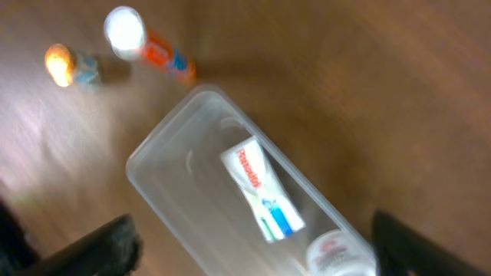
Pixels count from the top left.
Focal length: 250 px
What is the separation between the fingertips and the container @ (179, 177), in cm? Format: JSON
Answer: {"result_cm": 27.6}
